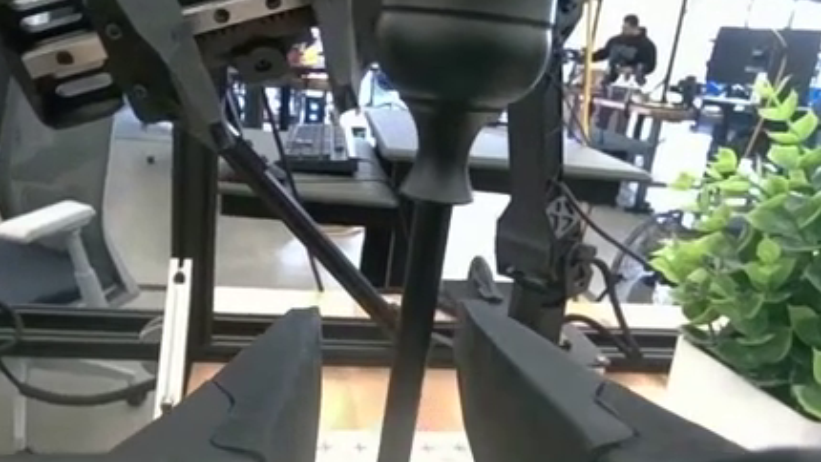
Query: In the direction the gripper is pointing, how far off is the leafy plant seen at (779, 266)?
Result: Along where the gripper points, the separation between its tips and the leafy plant seen at (779, 266) is 10.9 cm.
Query: What lateral offset do the fingertips have to make up to be aligned with the leafy plant seen at (779, 266)?
Result: Seen from the wrist camera, the leafy plant seen at (779, 266) is offset from the fingertips by 15.2 cm to the right.
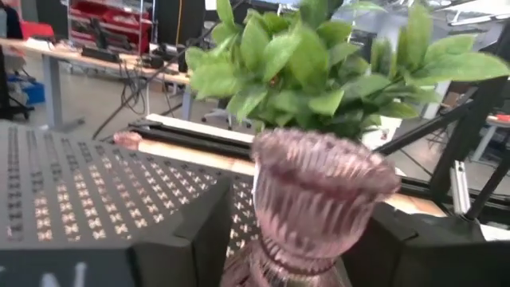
Query: In the direction the gripper is pointing, how far off is the leafy plant seen at (324, 94)?
Result: Along where the gripper points, the separation between its tips and the leafy plant seen at (324, 94) is 1.1 cm.
Query: What lateral offset do the fingertips have to make up to be aligned with the leafy plant seen at (324, 94)?
Result: Seen from the wrist camera, the leafy plant seen at (324, 94) is offset from the fingertips by 1.8 cm to the right.
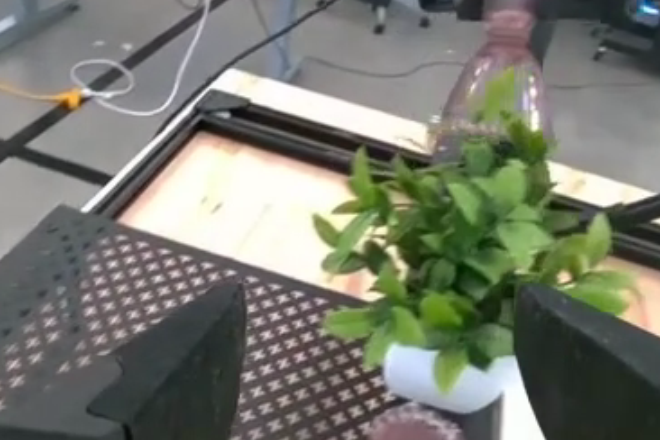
Query: In the direction the gripper is pointing, how far off is the leafy plant seen at (457, 233)?
Result: Along where the gripper points, the separation between its tips and the leafy plant seen at (457, 233) is 14.5 cm.
Query: What lateral offset do the fingertips have to make up to be aligned with the leafy plant seen at (457, 233)?
Result: Seen from the wrist camera, the leafy plant seen at (457, 233) is offset from the fingertips by 4.5 cm to the right.
